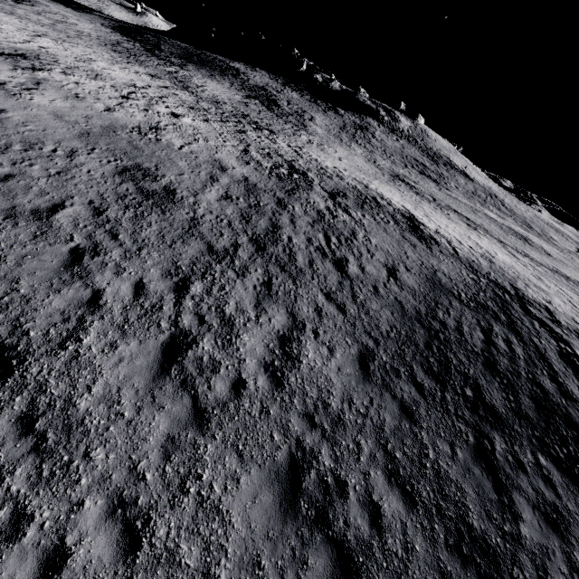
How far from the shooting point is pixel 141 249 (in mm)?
9438

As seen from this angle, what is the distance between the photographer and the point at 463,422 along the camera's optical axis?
886 centimetres

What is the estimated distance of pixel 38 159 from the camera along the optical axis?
1057 cm

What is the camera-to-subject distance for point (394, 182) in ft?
126

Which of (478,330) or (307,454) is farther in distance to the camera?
(478,330)

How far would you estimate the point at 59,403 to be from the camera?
5.80m

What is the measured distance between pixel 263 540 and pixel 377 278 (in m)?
10.5

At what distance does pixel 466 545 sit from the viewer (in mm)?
6457

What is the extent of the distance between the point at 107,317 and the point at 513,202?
8707cm

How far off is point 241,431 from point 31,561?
3.70 m

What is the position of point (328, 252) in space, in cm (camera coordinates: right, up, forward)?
(184, 171, 1351)

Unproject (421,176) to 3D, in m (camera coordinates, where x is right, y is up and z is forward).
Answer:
(23.40, 20.02, 51.47)

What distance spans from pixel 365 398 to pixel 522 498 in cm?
466

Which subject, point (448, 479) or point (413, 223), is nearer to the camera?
point (448, 479)

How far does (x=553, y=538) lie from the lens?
7.14 metres

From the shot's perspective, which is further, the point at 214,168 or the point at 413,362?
the point at 214,168

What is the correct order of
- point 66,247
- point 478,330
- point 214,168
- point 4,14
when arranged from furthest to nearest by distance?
point 4,14, point 214,168, point 478,330, point 66,247

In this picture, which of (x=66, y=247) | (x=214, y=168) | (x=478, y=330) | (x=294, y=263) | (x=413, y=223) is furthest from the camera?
(x=413, y=223)

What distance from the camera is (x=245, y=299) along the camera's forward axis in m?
9.56

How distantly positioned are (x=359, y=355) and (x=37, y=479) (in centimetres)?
811

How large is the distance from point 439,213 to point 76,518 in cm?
3573

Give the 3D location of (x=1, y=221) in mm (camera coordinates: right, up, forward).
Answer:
(-8149, 1932, 8188)

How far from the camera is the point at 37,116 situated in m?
12.6
